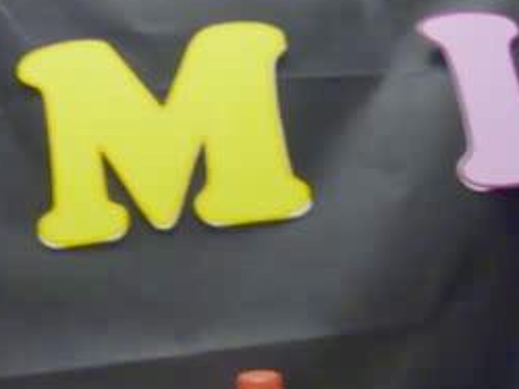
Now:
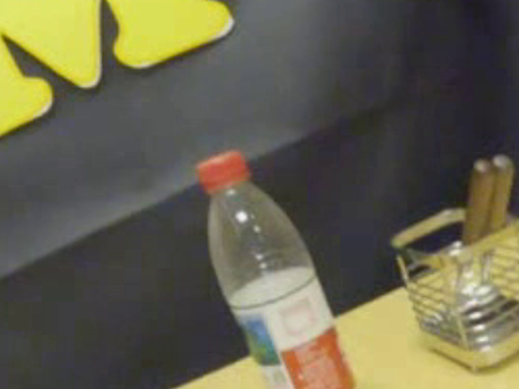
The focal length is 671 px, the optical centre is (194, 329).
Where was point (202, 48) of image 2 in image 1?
[273, 223]
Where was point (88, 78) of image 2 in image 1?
[164, 220]
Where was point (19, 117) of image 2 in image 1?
[91, 236]
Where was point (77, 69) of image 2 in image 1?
[157, 209]
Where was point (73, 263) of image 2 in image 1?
[94, 381]
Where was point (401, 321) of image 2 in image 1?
out of view
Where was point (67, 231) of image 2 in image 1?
[99, 352]
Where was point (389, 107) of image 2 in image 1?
[423, 316]
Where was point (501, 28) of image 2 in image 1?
out of view
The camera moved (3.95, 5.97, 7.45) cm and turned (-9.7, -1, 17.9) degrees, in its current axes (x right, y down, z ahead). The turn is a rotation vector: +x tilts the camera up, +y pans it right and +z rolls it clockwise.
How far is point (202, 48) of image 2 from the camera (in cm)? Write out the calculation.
Same point in image 1: (273, 223)
Lens distortion: too large to triangulate
Depth by eye ≈ 76.7 cm
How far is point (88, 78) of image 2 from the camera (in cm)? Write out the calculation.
Same point in image 1: (164, 220)
Lens distortion: too large to triangulate
Depth by eye ≈ 76.4 cm
